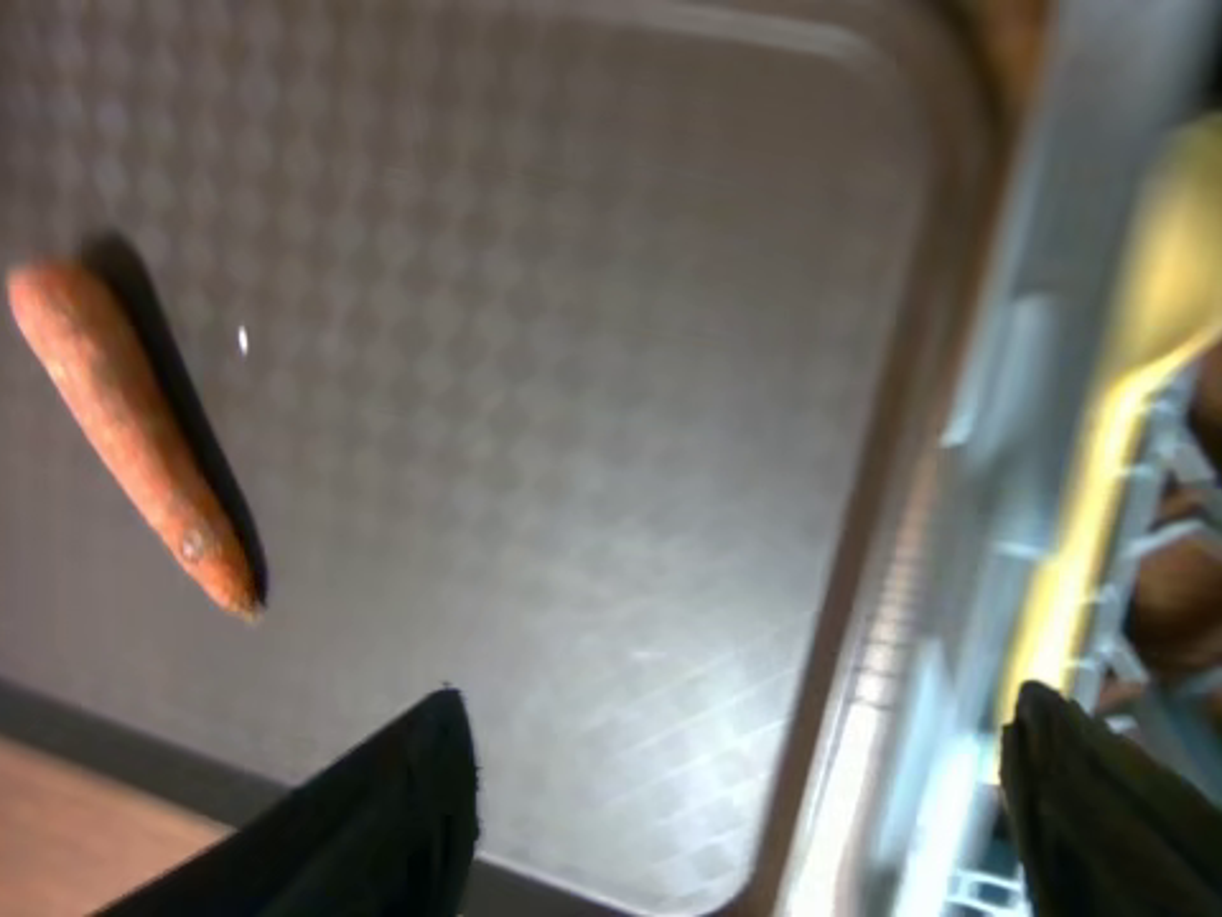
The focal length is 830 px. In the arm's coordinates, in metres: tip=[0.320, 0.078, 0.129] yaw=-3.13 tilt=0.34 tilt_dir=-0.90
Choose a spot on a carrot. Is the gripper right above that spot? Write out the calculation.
Carrot: pixel (80, 334)
Spot straight below the gripper: (835, 500)
Error right in the image ≈ -0.229 m
Error up in the image ≈ 0.044 m
Image right, in the arm's axes = (cos(yaw), sin(yaw)) = (cos(-3.13), sin(-3.13)) = (-1.000, -0.012)
Image up, in the arm's axes = (-sin(yaw), cos(yaw)) = (0.012, -1.000)
Move = error right × image right + error up × image up = -0.229 × (-1.000, -0.012) + 0.044 × (0.012, -1.000) = (0.230, -0.041) m
Target = tip + move = (0.320, 0.078) + (0.230, -0.041) = (0.550, 0.037) m
Distance to move = √(0.230² + (-0.041)²) = 0.234 m
Lined up (within 0.02 m)? 0.234 ≥ 0.02, so no
